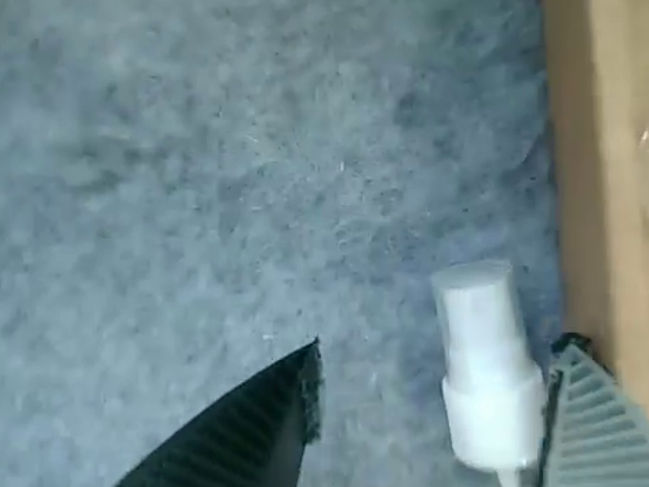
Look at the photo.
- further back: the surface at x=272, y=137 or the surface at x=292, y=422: the surface at x=272, y=137
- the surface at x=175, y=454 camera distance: 9.8 cm
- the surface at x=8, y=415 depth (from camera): 16.7 cm
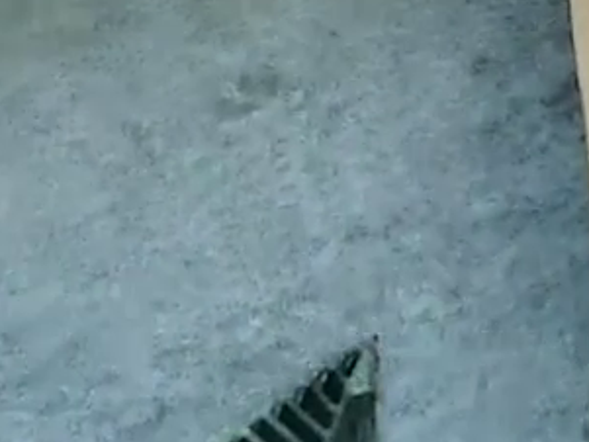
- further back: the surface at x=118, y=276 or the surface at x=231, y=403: the surface at x=118, y=276
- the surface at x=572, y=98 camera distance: 24.0 cm
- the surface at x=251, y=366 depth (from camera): 22.7 cm
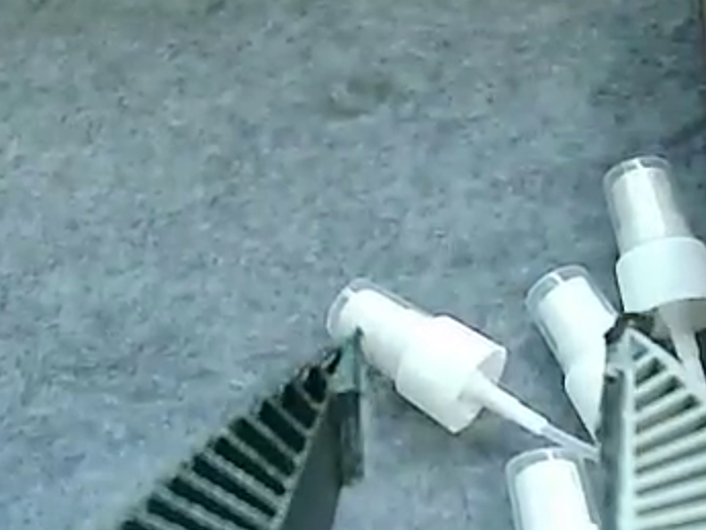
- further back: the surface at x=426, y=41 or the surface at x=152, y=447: the surface at x=426, y=41
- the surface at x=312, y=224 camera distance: 26.4 cm
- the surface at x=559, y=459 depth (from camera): 20.1 cm
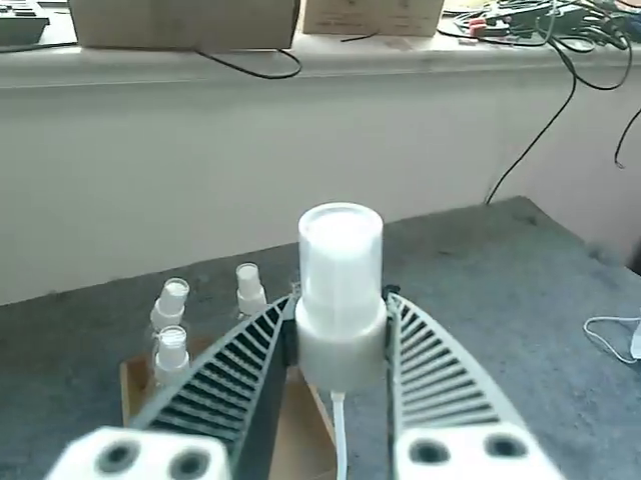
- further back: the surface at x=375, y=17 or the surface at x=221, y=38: the surface at x=375, y=17
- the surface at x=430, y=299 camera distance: 56.5 cm
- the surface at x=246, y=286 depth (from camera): 35.9 cm
